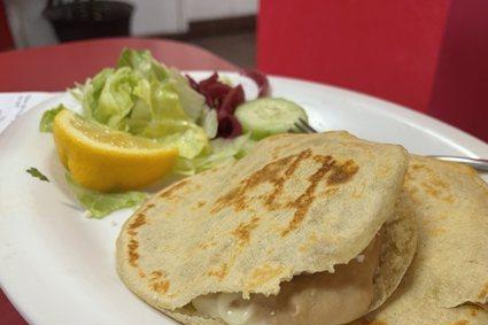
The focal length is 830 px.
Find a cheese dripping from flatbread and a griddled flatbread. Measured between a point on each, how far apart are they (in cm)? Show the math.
Cheese dripping from flatbread: pixel (302, 300), depth ~ 32.7 cm
Griddled flatbread: pixel (269, 226), depth ~ 34.0 cm
Gap across the image ~ 3.2 cm
Depth gap = 34.0 - 32.7 = 1.3 cm
Total distance = sqrt(gap across the image**2 + depth gap**2) = sqrt(3.2**2 + 1.3**2) = 3.5 cm
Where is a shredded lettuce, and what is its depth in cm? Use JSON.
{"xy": [148, 102], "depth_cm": 47.2}
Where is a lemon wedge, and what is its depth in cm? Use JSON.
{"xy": [109, 155], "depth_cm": 42.0}
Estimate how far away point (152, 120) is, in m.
0.478
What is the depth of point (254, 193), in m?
0.364
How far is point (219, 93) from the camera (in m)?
0.519
